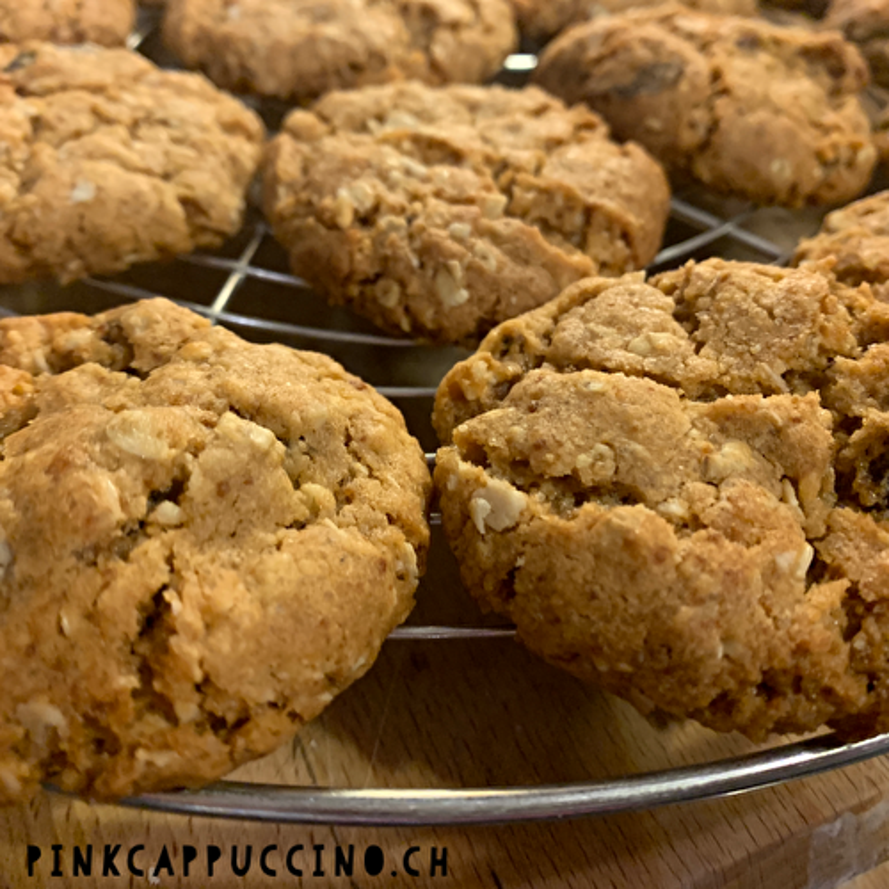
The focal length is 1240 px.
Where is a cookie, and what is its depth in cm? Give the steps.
Pixel: (457, 205)
Opposite edges: (265, 201), (667, 208)
Size in pixels = sqrt((667 - 265)^2 + (208 - 201)^2) = 402 px
Actual size ≈ 6.8 cm
Depth = focal length * actual size / size in pixels = 1240 * 6.8 / 402 = 21.0 cm
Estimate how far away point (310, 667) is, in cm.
15.4
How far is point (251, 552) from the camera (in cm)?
15.8
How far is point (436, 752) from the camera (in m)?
0.177
